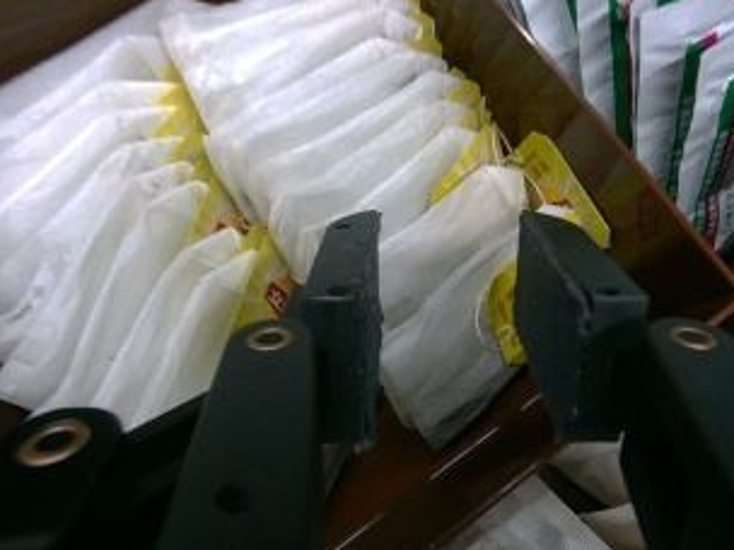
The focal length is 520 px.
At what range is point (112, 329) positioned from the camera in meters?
0.103

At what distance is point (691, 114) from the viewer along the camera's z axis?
100 mm

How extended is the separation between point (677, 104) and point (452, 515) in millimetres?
93

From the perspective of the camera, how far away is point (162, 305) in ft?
0.345

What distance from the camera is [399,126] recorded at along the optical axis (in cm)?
11.5

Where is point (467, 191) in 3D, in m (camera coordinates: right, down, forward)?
(0.023, -0.019, 0.115)

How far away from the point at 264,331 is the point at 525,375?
0.079m

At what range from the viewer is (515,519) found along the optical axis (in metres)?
0.100

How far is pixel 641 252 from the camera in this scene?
107 mm

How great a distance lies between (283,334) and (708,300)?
0.271ft

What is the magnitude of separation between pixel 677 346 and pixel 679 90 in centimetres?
6.6

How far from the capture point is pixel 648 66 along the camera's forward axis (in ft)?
0.326

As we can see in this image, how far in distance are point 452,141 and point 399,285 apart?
3.6cm

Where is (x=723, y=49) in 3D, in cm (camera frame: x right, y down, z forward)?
(6.7, -4.2, 9.2)

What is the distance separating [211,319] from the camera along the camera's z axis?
107 millimetres

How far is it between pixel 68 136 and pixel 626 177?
0.376 feet

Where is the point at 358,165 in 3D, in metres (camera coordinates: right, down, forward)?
(-0.002, -0.023, 0.111)

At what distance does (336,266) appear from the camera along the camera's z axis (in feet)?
0.259
